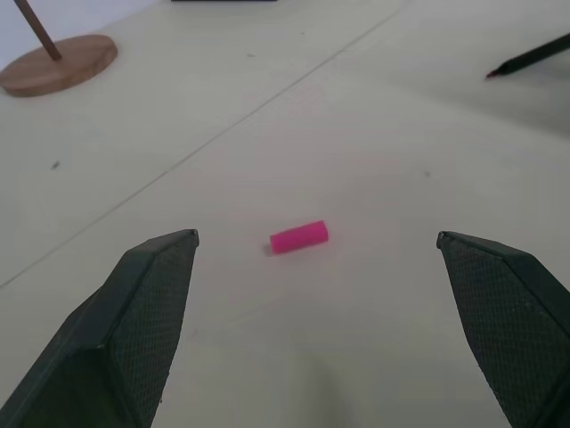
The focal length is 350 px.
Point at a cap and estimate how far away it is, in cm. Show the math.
Pixel: (299, 235)
Endpoints: (271, 246), (327, 230)
Apparent size = sqrt((327 - 271)**2 + (246 - 230)**2) = 58 px
Real size ~ 3.1 cm
Distance from the camera = focal length * real size / apparent size = 350 * 3.1 / 58 = 18.7 cm
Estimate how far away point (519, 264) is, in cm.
7.2
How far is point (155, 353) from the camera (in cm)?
7.1
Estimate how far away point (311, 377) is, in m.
0.138
